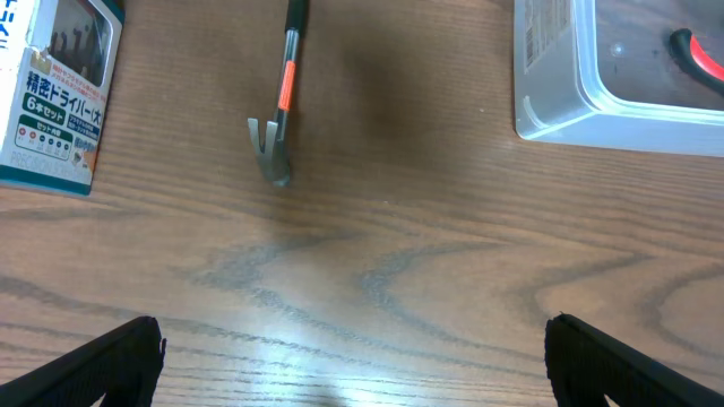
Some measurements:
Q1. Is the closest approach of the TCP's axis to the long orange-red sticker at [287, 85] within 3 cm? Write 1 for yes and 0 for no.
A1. 0

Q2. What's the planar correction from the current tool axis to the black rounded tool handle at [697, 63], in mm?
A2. You'd move 260 mm right and 46 mm up.

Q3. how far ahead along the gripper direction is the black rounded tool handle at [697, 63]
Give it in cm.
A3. 23 cm.

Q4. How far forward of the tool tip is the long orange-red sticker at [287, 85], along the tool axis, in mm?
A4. The long orange-red sticker at [287, 85]: 176 mm.

